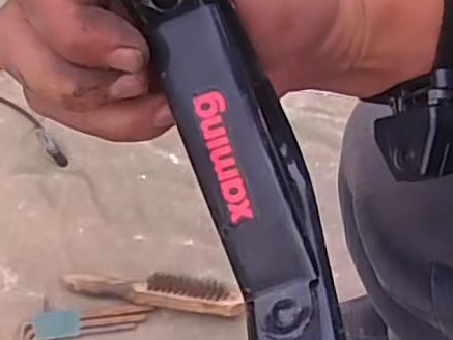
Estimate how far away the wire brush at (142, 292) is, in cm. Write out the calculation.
Opposite edges: (62, 280), (243, 300)
True size across the view ~ 24.9 cm
Size in pixels = sqrt((243 - 62)**2 + (300 - 280)**2) = 182 px
Focal length ~ 660 px
Distance = focal length * true size / size in pixels = 660 * 24.9 / 182 = 90.3 cm
